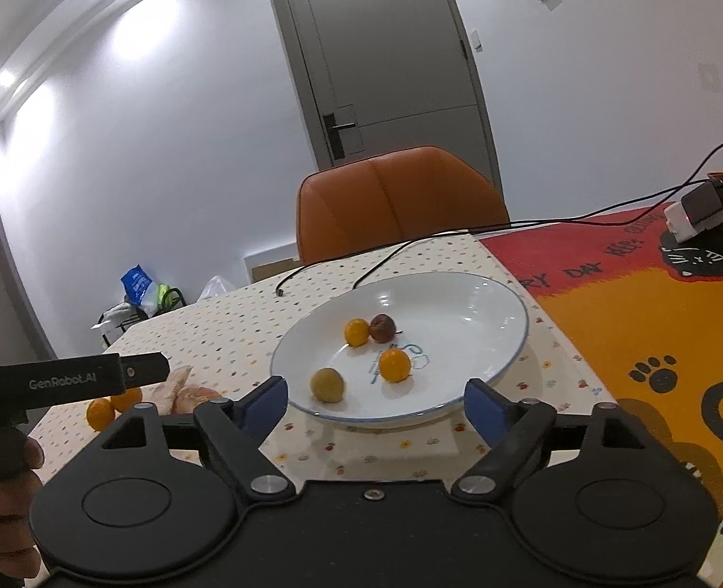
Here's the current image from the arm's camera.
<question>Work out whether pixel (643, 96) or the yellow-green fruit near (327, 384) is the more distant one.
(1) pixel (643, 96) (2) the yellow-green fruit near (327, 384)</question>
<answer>1</answer>
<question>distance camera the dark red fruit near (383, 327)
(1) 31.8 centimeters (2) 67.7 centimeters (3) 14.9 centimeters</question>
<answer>1</answer>
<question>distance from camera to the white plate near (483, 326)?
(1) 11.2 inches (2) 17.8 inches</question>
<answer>1</answer>
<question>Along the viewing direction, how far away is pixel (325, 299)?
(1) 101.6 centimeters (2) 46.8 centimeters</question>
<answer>2</answer>
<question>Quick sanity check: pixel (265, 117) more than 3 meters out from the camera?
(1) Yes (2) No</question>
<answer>2</answer>
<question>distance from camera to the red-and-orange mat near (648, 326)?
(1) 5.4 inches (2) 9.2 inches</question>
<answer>2</answer>
